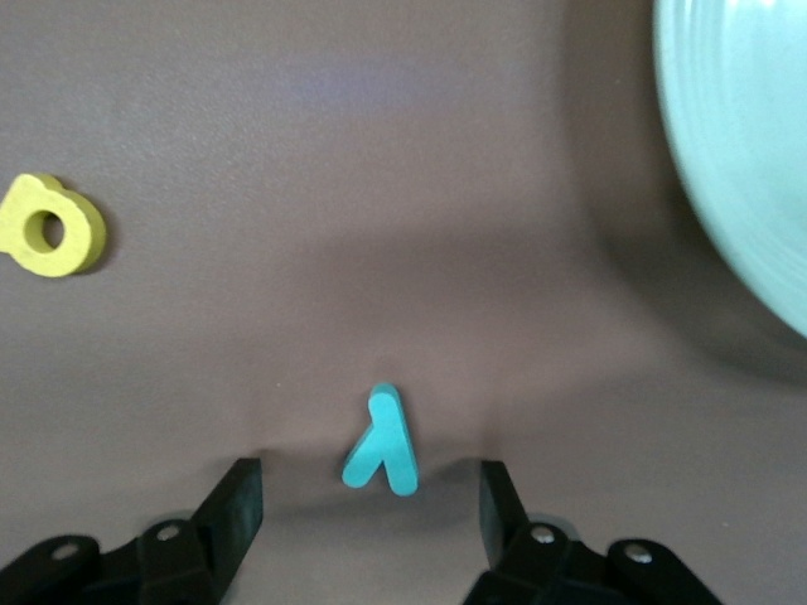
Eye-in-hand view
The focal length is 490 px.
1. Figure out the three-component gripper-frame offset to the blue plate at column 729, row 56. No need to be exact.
That's 0.09 meters to the right, 0.13 meters up and 0.02 meters back.
